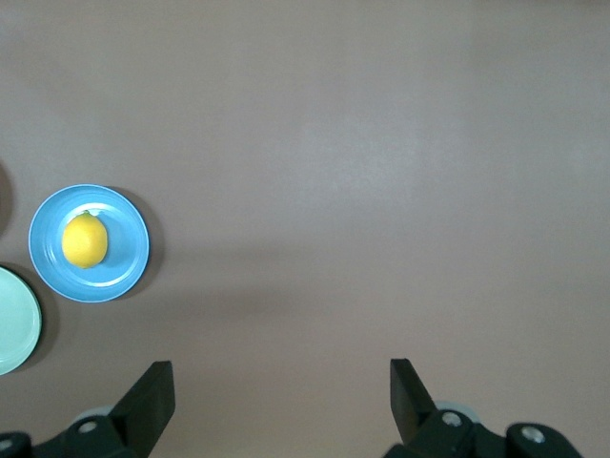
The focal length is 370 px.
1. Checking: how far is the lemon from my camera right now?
Around 56.7 cm
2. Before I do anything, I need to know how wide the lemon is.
Around 7.4 cm
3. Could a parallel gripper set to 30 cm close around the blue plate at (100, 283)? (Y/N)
Y
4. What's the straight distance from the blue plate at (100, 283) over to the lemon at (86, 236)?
Around 9.9 cm
